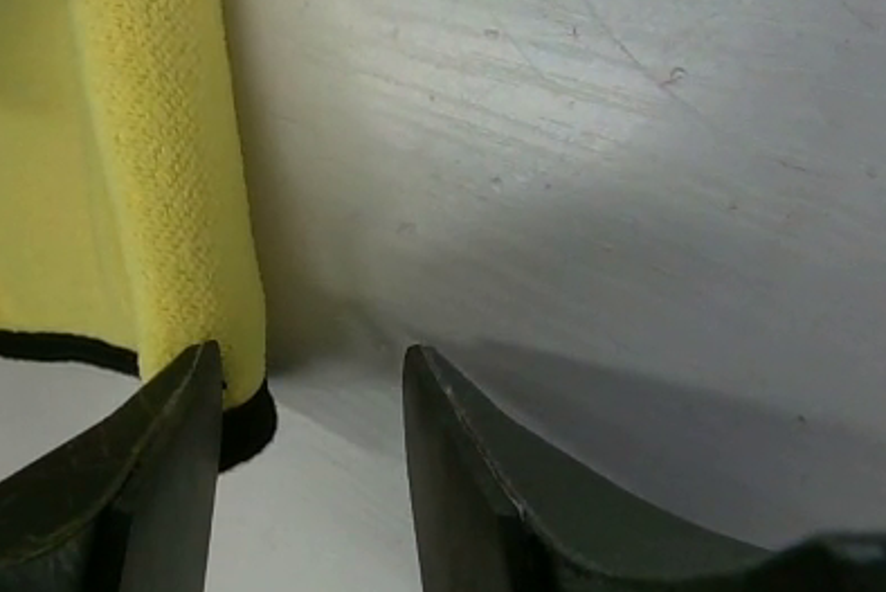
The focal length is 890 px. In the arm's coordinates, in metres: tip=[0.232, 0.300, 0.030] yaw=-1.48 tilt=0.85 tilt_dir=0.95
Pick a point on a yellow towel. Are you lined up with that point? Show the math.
Yellow towel: at (39, 77)
Going straight down, the gripper lands at: (393, 322)
Error right in the image ≈ -0.083 m
Error up in the image ≈ 0.039 m
Image right, in the arm's axes = (cos(yaw), sin(yaw)) = (cos(-1.48), sin(-1.48)) = (0.091, -0.996)
Image up, in the arm's axes = (-sin(yaw), cos(yaw)) = (0.996, 0.091)
Move = error right × image right + error up × image up = -0.083 × (0.091, -0.996) + 0.039 × (0.996, 0.091) = (0.031, 0.086) m
Target = tip + move = (0.232, 0.300) + (0.031, 0.086) = (0.263, 0.386) m
Length of the move = √(0.031² + 0.086²) = 0.091 m
Lined up (within 0.02 m)? 0.091 ≥ 0.02, so no
